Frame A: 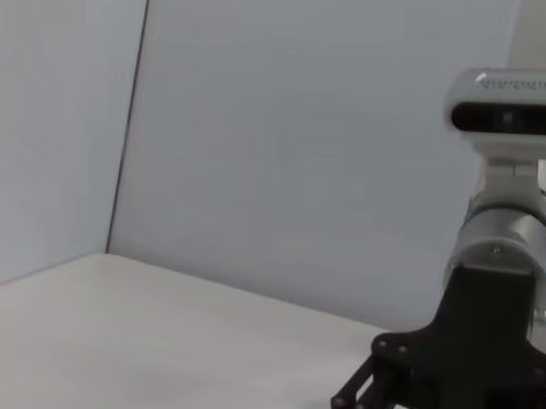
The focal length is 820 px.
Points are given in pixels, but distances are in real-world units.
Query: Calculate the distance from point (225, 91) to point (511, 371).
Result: ~55 centimeters
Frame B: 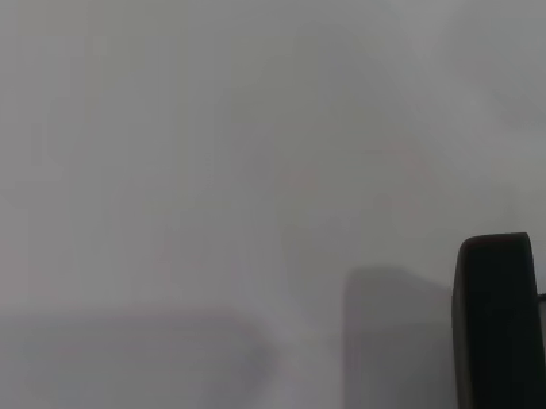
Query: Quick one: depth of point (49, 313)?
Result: ~27 centimeters
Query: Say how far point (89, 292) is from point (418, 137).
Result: ~12 centimeters
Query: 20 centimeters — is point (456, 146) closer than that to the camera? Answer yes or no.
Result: no
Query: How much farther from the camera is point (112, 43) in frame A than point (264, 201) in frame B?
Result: 53 centimeters
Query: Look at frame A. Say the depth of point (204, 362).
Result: ~69 centimeters
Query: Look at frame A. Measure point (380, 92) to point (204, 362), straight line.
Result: ~34 centimeters
